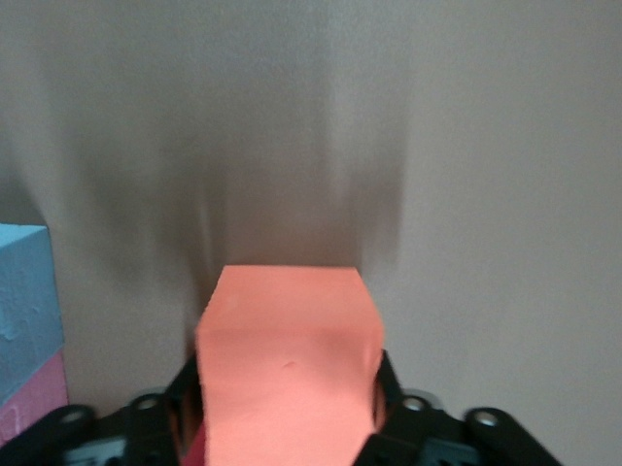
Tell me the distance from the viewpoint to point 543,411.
It's about 21.3cm away.
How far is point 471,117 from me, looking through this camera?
The camera is 16.3cm from point 471,117.
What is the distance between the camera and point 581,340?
It's roughly 20.2cm from the lens.
